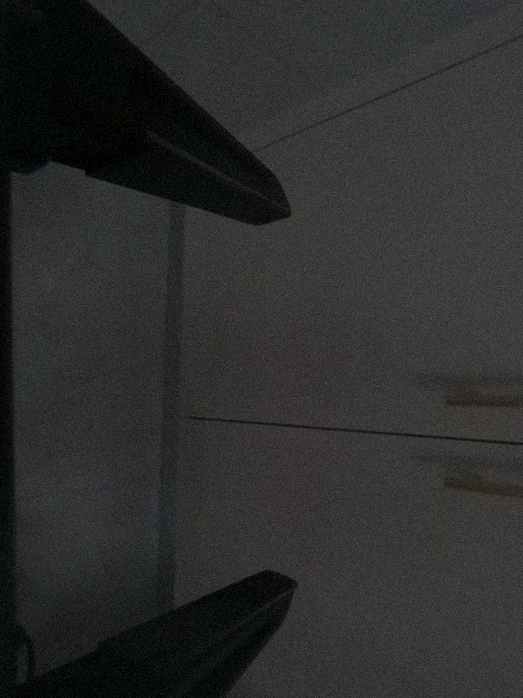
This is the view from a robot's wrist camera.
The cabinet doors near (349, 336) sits 588mm from the camera.
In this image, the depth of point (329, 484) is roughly 589mm.
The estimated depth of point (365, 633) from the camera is 536mm.
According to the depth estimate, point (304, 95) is 651mm from the camera.
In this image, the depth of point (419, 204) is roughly 539mm.
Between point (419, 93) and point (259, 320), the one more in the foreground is point (419, 93).
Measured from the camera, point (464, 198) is 504mm away.
